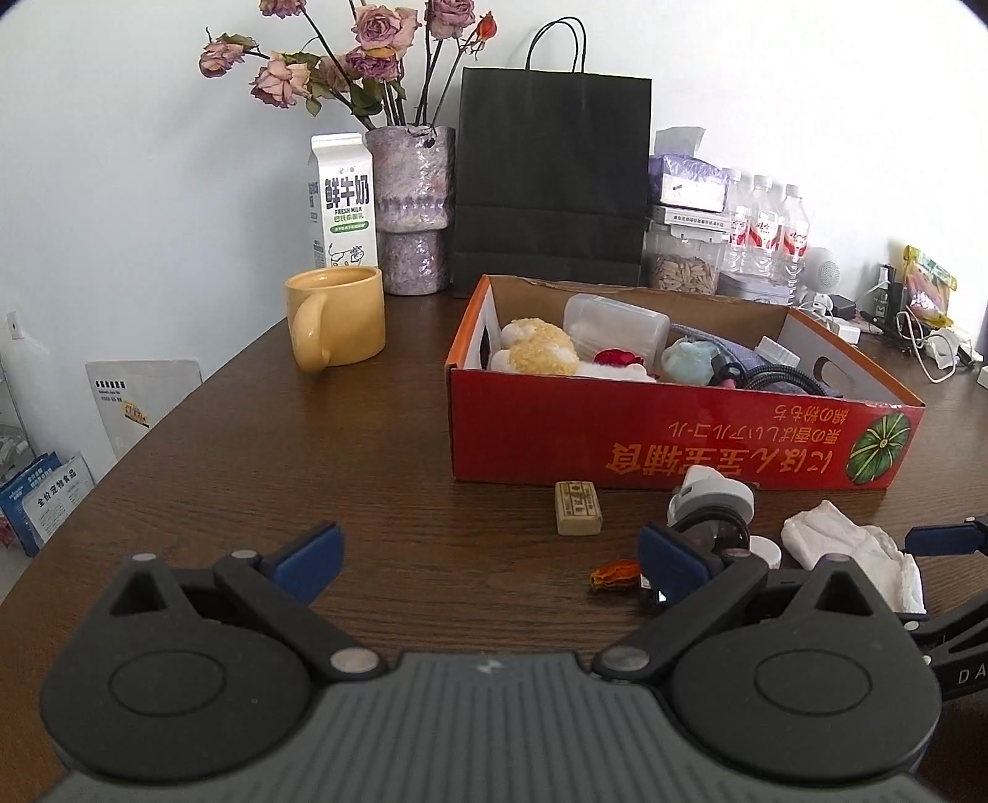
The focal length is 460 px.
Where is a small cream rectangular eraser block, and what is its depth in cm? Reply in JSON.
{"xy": [578, 508], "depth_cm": 22.7}
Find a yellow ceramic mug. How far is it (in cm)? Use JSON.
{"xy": [334, 305], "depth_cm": 37.8}
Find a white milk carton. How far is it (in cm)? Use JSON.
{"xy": [341, 193], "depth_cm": 50.5}
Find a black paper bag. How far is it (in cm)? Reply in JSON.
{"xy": [550, 149], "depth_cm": 52.4}
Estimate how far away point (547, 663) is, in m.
0.058
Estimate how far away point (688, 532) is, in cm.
19.7
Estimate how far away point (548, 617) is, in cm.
18.3
